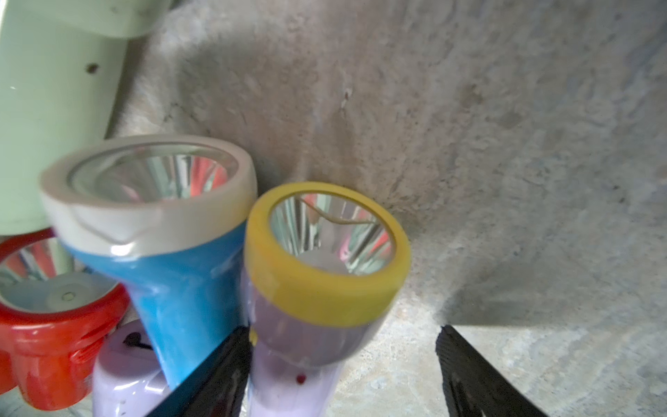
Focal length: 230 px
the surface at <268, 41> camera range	7 cm
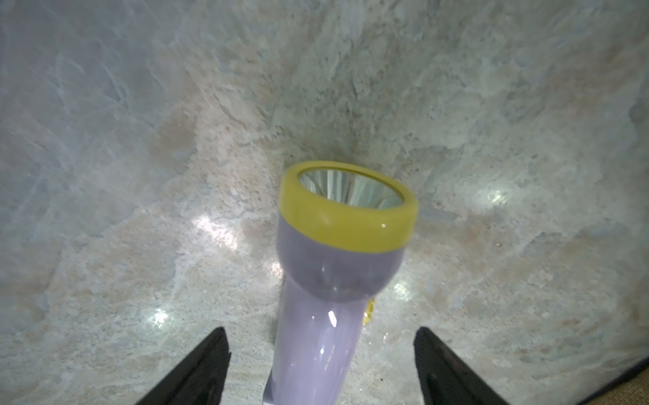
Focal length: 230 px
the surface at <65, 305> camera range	12 cm
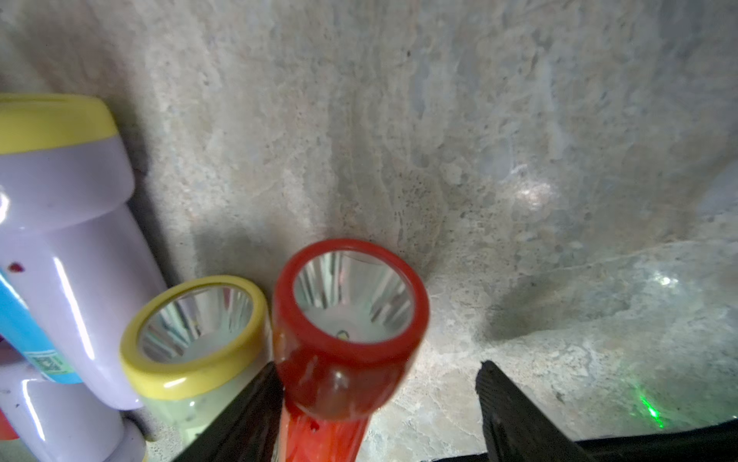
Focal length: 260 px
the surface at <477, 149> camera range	8 cm
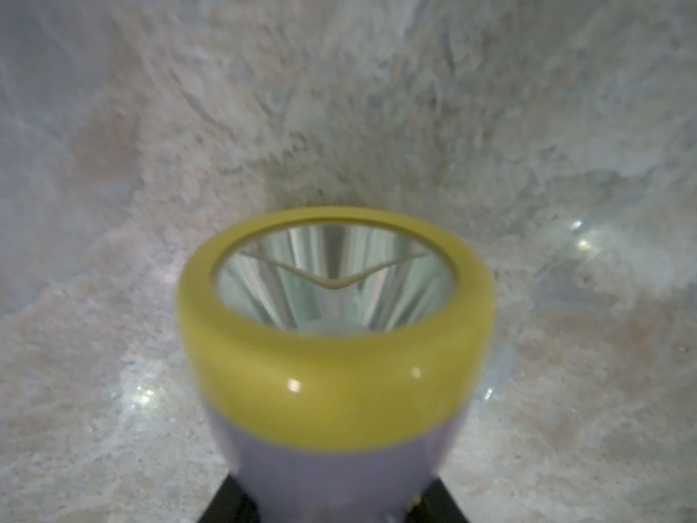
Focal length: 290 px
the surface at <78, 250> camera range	7 cm
